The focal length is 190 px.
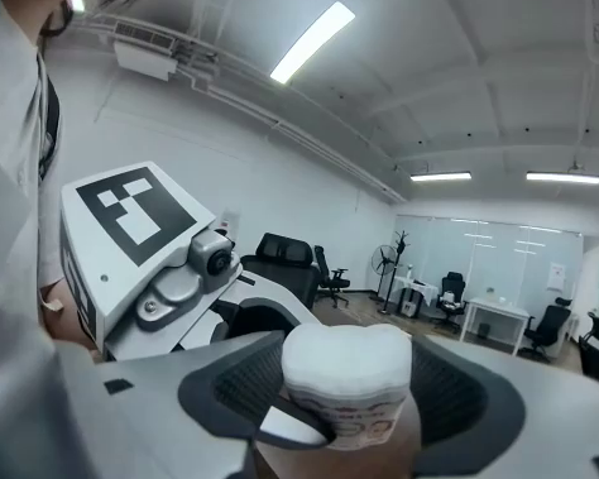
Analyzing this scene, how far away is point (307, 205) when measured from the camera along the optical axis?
12.208 feet

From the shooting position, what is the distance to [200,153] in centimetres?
278.9

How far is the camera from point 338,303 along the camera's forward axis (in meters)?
3.655

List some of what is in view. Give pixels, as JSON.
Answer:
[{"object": "cotton swab container", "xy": [365, 426]}]

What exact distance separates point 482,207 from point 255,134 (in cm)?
471.5

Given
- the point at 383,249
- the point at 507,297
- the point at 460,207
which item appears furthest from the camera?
the point at 383,249

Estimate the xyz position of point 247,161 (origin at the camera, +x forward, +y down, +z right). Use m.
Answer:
(3.121, -1.295, -0.907)

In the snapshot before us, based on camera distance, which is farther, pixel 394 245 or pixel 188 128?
pixel 394 245

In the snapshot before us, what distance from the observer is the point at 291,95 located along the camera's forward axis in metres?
2.873

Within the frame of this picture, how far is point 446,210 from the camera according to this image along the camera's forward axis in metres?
3.551

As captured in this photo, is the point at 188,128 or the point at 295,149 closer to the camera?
the point at 188,128

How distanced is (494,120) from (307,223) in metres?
3.777

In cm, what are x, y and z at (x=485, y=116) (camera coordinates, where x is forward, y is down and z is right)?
(180.4, -204.9, 283.0)

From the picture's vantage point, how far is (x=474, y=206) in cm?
298.1

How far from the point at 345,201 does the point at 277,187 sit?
63.12 inches

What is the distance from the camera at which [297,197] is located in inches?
141.82

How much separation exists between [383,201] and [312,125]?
2.718m

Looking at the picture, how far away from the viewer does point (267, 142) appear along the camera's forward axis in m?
3.229
